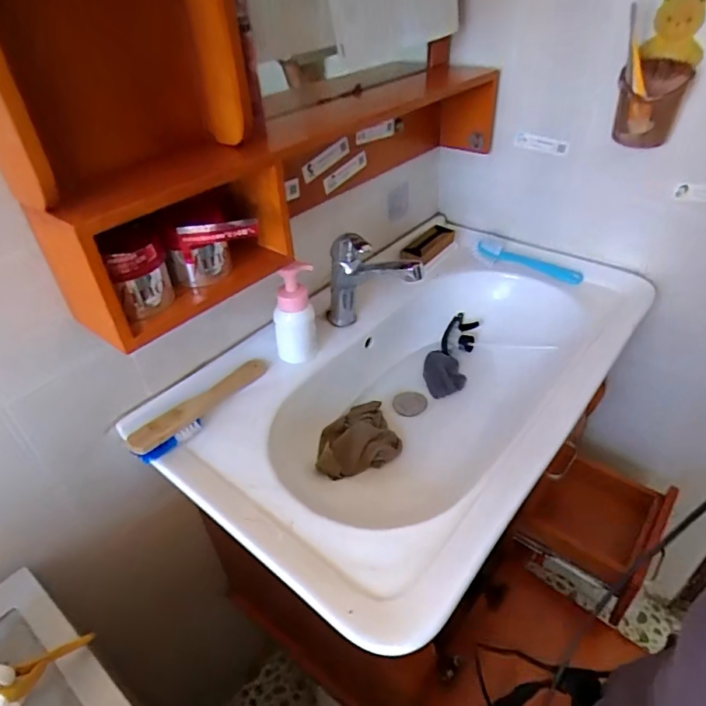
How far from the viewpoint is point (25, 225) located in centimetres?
50.8

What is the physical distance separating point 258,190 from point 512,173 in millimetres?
579

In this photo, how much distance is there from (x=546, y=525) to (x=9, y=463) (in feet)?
2.907

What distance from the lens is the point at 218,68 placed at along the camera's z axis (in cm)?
51.9

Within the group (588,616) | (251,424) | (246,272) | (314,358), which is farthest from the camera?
(588,616)

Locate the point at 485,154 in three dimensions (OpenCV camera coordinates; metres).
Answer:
(0.255, -0.382, 0.971)

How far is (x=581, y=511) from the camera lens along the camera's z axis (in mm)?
998

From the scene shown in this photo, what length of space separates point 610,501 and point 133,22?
109.1 cm

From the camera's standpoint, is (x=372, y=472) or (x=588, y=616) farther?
(x=588, y=616)

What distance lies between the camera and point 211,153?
593mm

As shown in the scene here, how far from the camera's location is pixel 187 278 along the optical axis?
0.593 m

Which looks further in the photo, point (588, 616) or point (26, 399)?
point (588, 616)

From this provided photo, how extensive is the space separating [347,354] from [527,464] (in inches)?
13.86

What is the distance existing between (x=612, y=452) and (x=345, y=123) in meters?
0.826

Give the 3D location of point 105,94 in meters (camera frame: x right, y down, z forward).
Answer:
(-0.263, -0.275, 0.538)

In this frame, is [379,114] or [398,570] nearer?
[398,570]

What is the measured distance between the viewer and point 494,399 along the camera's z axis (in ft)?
2.780

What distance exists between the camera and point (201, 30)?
49.5cm

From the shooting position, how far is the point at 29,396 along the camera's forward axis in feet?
1.879

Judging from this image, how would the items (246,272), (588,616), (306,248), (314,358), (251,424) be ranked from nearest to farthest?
(246,272)
(251,424)
(314,358)
(588,616)
(306,248)

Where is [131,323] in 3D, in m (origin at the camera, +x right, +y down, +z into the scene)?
(-0.241, -0.032, 0.551)

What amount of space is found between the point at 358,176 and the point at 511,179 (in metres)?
0.317

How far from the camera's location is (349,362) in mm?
866
